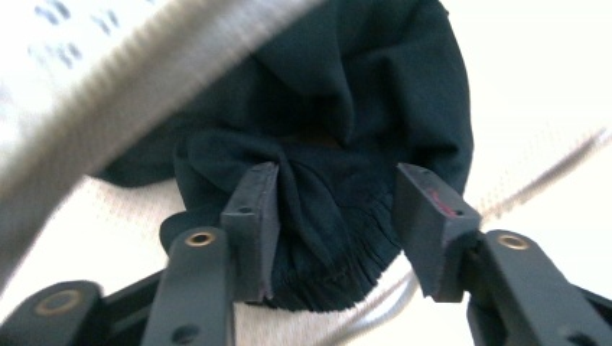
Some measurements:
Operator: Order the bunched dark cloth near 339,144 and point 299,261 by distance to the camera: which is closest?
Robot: point 299,261
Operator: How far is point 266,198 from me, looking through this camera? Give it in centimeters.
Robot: roughly 8.1 cm
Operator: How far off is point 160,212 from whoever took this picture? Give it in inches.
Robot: roughly 5.4 in
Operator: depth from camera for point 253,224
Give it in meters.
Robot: roughly 0.072 m
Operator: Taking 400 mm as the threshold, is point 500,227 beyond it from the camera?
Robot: no
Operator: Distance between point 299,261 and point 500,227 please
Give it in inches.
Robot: roughly 4.6 in
